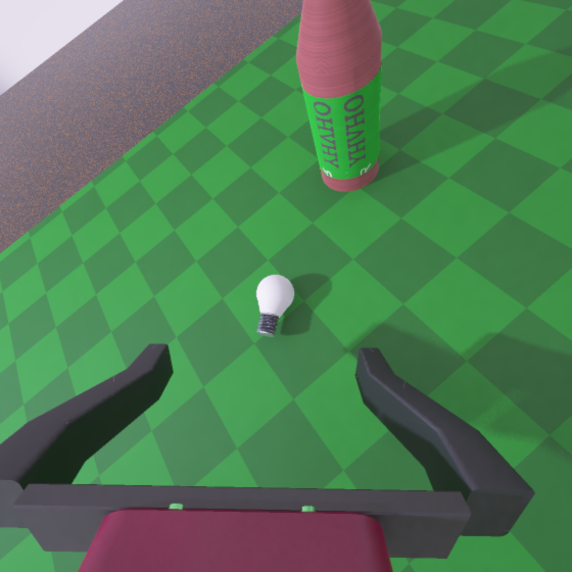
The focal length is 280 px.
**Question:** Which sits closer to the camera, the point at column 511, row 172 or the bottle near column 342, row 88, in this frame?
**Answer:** the bottle near column 342, row 88

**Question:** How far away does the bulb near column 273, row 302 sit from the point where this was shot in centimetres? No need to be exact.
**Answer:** around 19 cm

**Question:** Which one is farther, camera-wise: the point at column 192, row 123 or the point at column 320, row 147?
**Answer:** the point at column 192, row 123

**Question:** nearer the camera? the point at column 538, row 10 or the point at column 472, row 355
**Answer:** the point at column 472, row 355

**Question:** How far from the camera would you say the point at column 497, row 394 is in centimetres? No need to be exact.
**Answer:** around 16 cm

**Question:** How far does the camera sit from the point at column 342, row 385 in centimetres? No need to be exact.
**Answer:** around 18 cm

